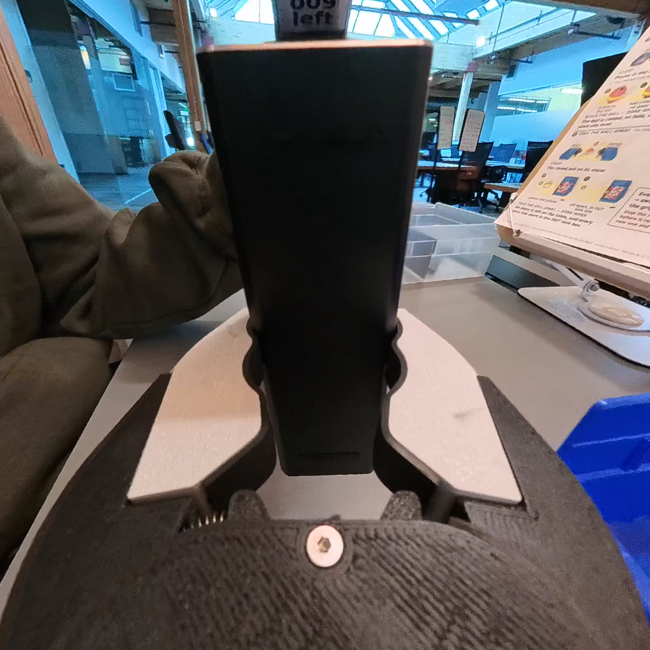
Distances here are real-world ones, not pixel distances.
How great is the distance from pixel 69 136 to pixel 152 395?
6.292 m

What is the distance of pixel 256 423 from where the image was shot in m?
0.075

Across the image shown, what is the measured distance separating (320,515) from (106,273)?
295 millimetres

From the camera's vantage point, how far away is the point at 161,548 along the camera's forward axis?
0.161 feet

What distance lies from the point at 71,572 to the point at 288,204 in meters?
0.084

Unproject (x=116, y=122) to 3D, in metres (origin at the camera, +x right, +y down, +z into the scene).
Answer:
(-3.348, -3.240, 4.997)

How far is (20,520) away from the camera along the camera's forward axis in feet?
0.659

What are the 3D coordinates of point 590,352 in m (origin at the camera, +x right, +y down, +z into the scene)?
(0.322, 0.034, 0.375)

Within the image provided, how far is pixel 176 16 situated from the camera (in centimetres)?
399.9

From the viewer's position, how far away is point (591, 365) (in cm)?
35.3

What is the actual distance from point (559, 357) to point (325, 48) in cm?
42.1

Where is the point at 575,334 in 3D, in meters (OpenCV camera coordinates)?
(0.334, 0.013, 0.413)

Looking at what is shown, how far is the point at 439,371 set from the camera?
9.2 centimetres

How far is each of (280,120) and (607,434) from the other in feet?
0.681

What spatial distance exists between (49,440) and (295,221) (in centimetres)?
27.2

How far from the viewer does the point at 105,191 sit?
491.8 centimetres

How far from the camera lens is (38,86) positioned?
3.835 metres

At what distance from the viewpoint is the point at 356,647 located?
0.129ft
